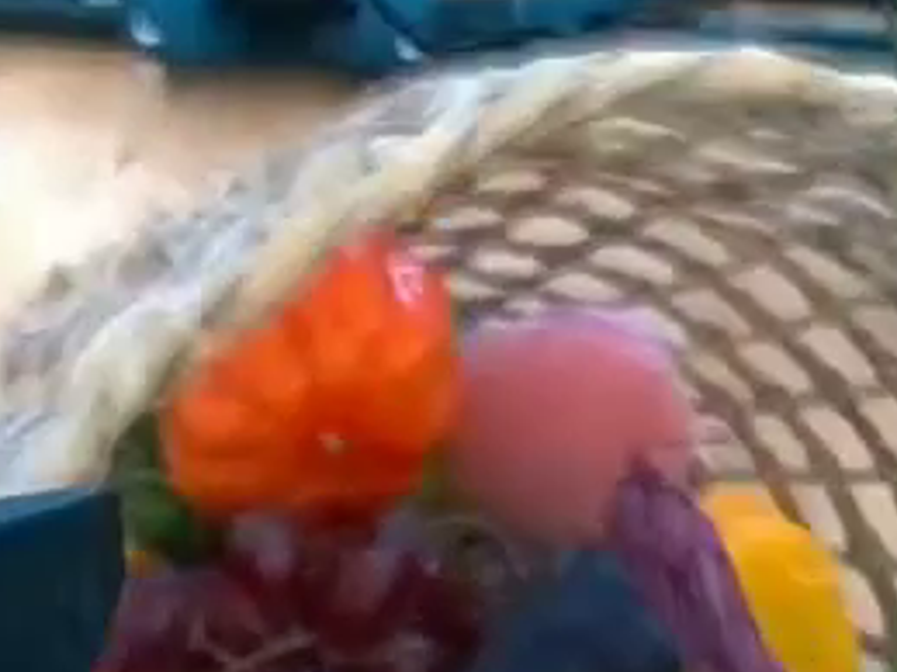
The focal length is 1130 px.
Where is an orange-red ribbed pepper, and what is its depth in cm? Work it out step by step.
Position in the image: (323, 386)
Edges: (196, 510), (449, 311)
Apparent size = √((449 − 196)² + (510 − 311)²) = 322 px
Physical size ≈ 7.3 cm
Distance = focal length × physical size ÷ apparent size = 1130 × 7.3 ÷ 322 = 25.6 cm
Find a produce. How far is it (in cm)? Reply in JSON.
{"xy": [351, 583], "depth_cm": 23.5}
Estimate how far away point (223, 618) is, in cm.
22.8
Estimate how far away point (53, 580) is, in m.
0.10
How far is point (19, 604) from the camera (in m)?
0.09
